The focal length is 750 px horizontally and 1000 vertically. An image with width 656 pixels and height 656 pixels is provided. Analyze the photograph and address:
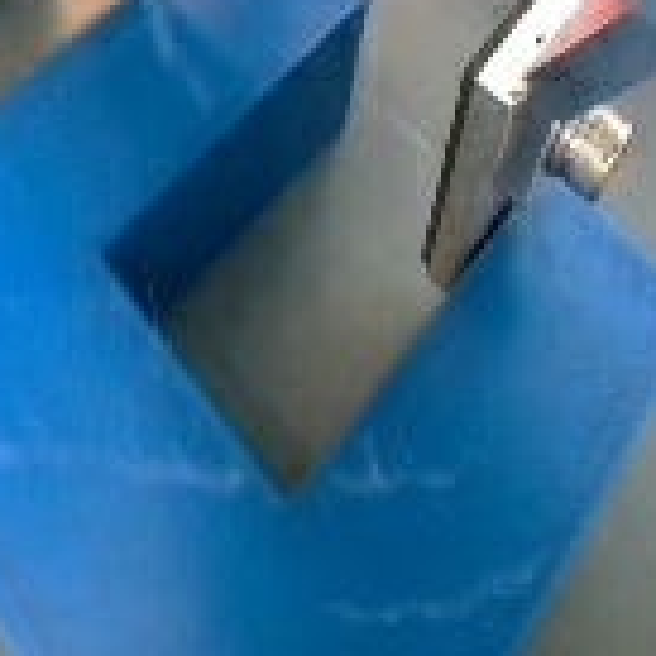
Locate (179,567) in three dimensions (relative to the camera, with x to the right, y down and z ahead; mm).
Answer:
(-19, 23, 97)

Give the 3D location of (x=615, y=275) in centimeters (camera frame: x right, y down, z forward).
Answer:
(4.9, -0.7, 13.4)

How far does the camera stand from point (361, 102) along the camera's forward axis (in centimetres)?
16.8

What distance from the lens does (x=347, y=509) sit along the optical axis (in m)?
0.104

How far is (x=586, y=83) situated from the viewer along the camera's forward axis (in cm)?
9.9

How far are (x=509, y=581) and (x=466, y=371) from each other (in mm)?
26

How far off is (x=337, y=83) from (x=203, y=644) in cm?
9.2

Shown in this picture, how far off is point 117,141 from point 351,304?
5.2 cm

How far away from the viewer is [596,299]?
13.1 cm

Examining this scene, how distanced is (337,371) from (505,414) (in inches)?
1.37

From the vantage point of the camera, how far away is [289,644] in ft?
0.317

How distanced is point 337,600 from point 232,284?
0.198 feet

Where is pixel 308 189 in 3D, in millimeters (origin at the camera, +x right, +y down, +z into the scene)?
(-4, -22, 157)

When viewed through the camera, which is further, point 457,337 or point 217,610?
point 457,337

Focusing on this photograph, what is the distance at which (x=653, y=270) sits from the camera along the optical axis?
13.5 cm

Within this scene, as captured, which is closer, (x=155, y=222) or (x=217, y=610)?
(x=217, y=610)

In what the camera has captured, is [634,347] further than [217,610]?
Yes

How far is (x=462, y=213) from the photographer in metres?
0.122

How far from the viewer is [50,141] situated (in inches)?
4.79

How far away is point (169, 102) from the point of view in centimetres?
13.1

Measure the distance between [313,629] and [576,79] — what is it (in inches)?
2.50
